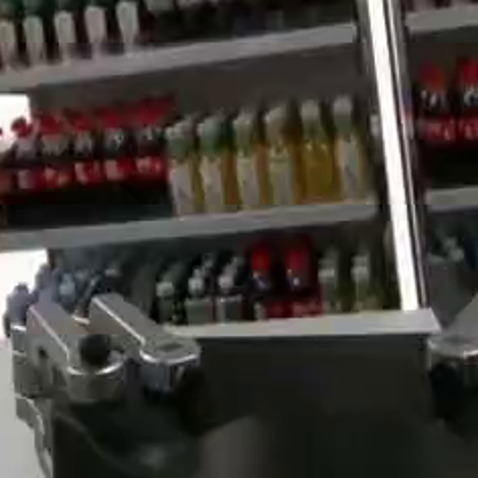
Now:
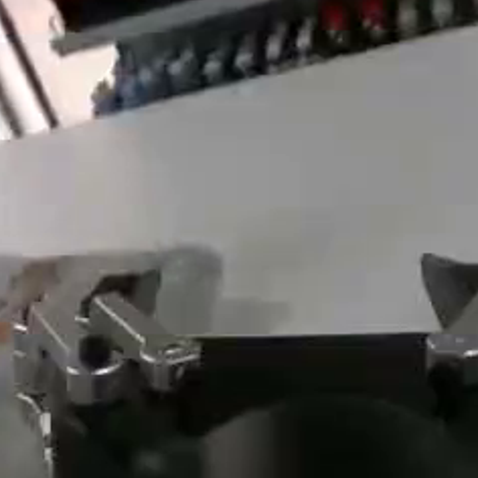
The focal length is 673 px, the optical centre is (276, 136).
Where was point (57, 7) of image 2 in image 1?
out of view
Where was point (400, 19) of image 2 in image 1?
[320, 274]
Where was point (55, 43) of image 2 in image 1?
out of view
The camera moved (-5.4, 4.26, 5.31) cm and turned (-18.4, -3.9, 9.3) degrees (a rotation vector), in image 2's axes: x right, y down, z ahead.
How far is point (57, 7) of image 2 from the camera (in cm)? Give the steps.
Same point in image 1: out of view, so can't triangulate
Estimated depth ≈ 149.6 cm
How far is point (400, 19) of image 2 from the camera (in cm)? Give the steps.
Same point in image 1: (320, 274)
Lens distortion: small
Corrected for the turn = (320, 274) rotated by (18.4, 3.9, -9.3) degrees = (370, 44)
Shift in x = 370 − 400 = -30 px
Pixels from centre = 370 − 276 = 94 px
Depth = (focal length × move right − pixels from centre × move ahead) / shift = (673 × (-5.4) − 94 × 5.31) / (-30) = (-3634.2 − 499.14) / (-30) = -4133.34 / (-30) = 137.8 cm
